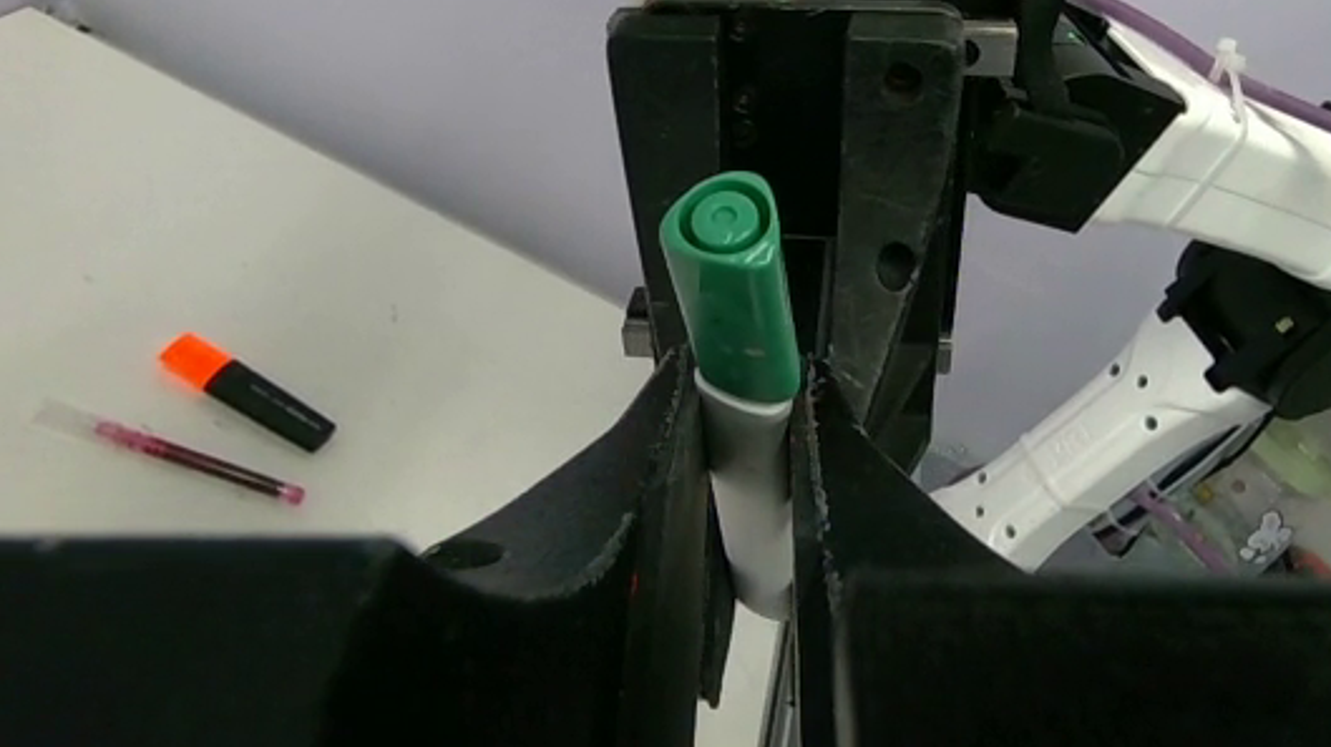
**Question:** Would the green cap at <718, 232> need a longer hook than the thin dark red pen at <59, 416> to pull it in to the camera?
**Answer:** no

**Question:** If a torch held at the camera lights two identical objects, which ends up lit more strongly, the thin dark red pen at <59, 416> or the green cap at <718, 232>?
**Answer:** the green cap

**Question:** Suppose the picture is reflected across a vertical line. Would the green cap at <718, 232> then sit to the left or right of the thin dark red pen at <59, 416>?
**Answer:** left

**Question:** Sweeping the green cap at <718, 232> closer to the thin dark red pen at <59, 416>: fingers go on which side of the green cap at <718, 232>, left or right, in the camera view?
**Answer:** right

